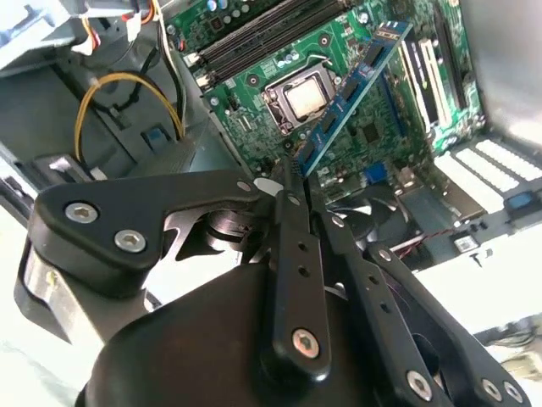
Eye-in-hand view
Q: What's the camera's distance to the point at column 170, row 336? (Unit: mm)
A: 63 millimetres
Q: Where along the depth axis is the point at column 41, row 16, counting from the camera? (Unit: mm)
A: 164 millimetres
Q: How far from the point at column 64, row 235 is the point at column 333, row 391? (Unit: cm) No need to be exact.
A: 6 centimetres
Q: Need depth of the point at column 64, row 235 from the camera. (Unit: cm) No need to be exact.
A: 7 centimetres
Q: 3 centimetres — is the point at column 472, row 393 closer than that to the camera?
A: no
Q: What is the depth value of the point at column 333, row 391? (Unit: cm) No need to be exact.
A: 7 centimetres
